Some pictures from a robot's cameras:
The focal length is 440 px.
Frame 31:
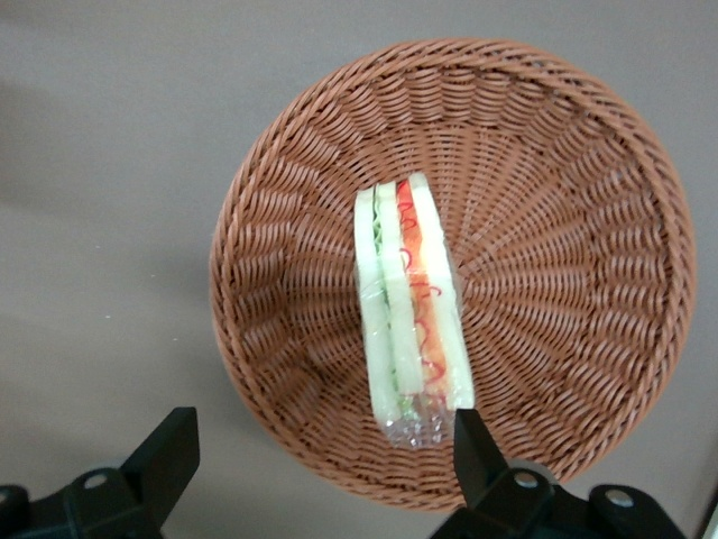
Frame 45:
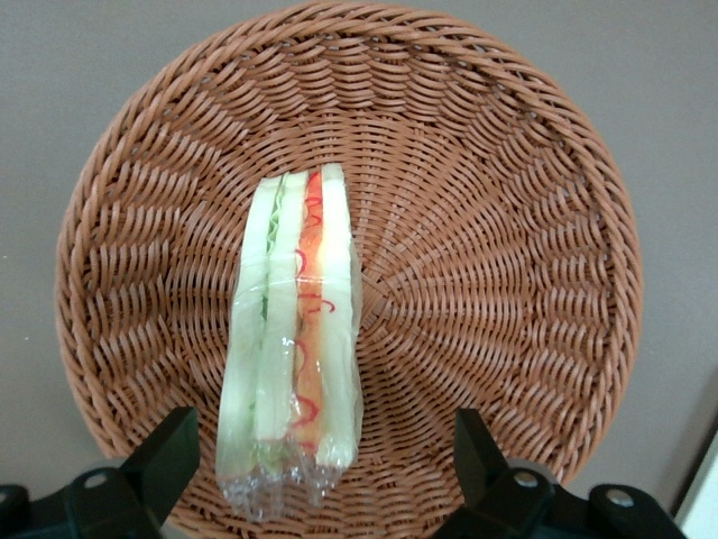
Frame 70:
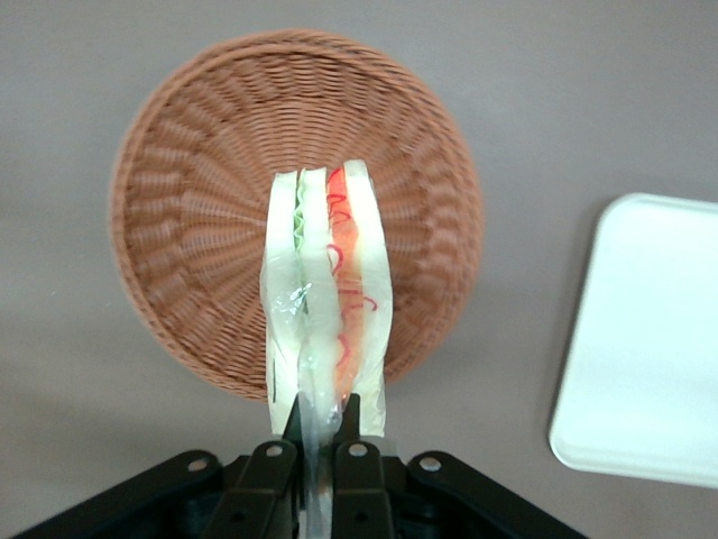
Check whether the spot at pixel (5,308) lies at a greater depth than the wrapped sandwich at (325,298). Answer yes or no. yes
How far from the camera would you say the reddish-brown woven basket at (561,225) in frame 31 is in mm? 296 mm
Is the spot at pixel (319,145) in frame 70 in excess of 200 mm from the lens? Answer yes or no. yes
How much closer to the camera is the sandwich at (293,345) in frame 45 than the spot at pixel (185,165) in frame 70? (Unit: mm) 201 mm
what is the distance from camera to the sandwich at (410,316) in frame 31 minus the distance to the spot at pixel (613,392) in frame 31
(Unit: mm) -62 mm
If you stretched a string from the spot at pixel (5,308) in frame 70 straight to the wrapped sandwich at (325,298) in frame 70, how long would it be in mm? 410 mm
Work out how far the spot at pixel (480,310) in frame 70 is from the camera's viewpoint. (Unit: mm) 406 mm
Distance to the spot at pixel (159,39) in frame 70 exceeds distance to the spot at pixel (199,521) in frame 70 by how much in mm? 262 mm
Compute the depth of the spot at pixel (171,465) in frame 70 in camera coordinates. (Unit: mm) 108 mm
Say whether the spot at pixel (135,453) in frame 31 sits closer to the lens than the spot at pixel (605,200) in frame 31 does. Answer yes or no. yes
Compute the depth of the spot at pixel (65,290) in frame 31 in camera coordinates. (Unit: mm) 324 mm
